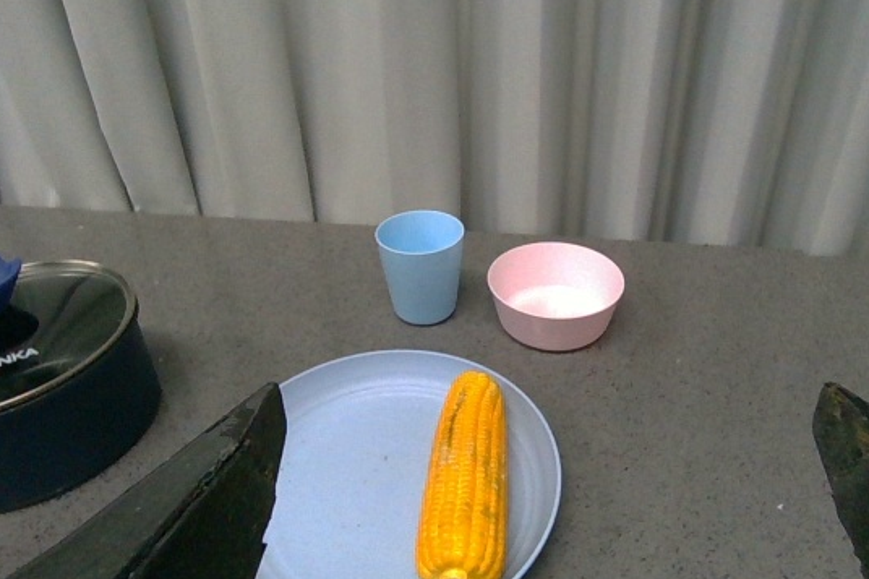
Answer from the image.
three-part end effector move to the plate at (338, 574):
9.1 centimeters to the left, 27.1 centimeters down, 14.8 centimeters forward.
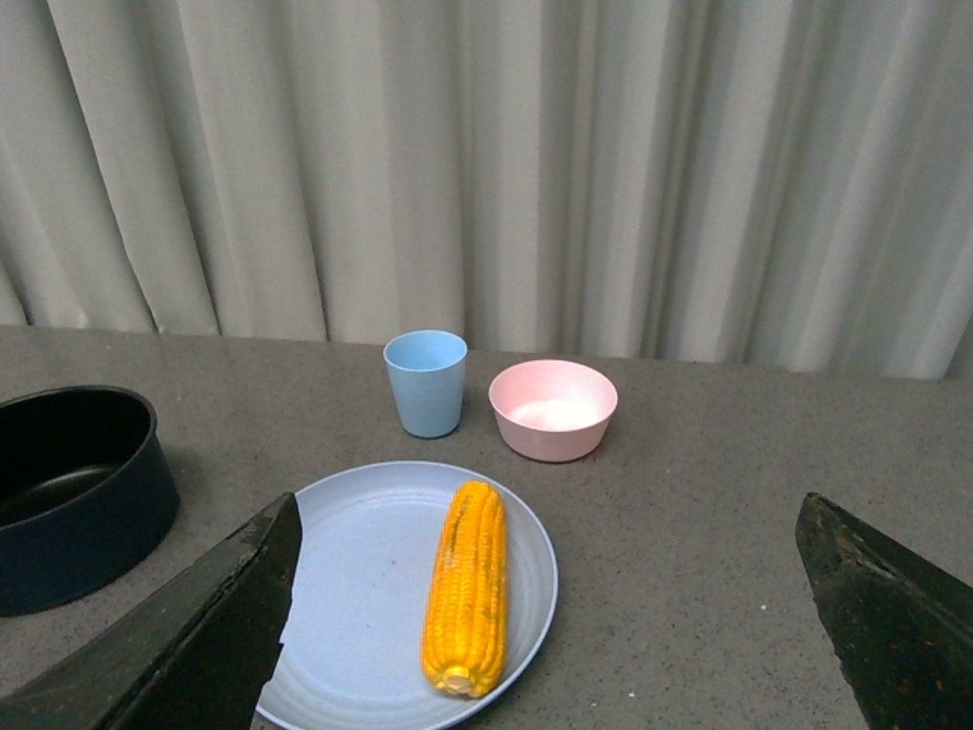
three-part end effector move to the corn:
2.1 centimeters to the left, 22.9 centimeters down, 14.5 centimeters forward.
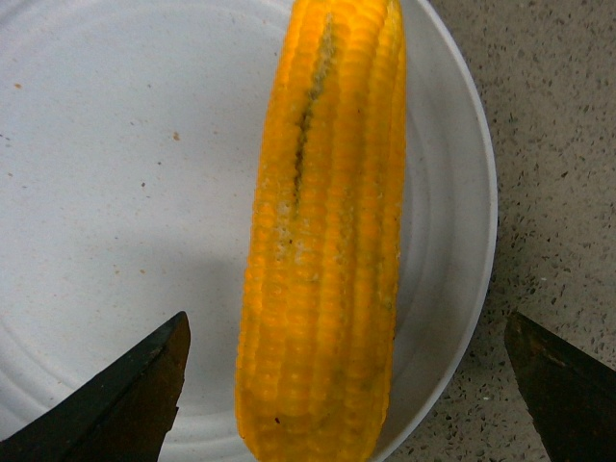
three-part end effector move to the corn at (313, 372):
0.7 centimeters to the left, 1.3 centimeters down, 0.6 centimeters back.
